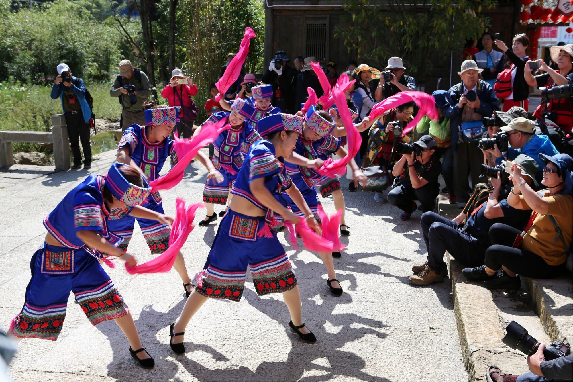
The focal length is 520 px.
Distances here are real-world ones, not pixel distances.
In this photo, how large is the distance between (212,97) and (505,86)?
219 inches

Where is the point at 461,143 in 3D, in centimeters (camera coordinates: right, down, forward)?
(218, -59, 650)

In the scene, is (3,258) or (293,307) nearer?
(293,307)

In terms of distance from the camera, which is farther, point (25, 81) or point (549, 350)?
point (25, 81)

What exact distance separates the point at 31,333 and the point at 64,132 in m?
6.91

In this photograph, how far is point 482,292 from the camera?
160 inches

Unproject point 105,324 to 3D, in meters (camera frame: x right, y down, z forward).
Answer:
(-1.41, 1.04, 4.08)

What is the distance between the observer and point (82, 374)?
11.1 ft

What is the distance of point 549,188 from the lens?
3.82 m

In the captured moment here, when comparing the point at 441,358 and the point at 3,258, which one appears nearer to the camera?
the point at 441,358

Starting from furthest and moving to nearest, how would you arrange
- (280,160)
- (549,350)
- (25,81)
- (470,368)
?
(25,81) > (280,160) > (470,368) > (549,350)

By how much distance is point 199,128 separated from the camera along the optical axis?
16.8 feet

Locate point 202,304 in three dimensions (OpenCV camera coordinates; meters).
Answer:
(-0.62, 0.84, 3.85)

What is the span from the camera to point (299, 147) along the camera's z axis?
193 inches

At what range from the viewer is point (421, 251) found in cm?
564

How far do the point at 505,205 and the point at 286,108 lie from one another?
253 inches

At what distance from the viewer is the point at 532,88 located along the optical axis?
15.8 meters

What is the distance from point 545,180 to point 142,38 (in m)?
24.1

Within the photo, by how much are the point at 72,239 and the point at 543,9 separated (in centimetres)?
1056

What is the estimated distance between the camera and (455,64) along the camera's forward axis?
10586 millimetres

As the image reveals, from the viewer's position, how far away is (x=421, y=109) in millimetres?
6113

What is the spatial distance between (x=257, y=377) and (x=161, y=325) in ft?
3.39

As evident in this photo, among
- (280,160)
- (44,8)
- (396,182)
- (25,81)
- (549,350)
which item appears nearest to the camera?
(549,350)
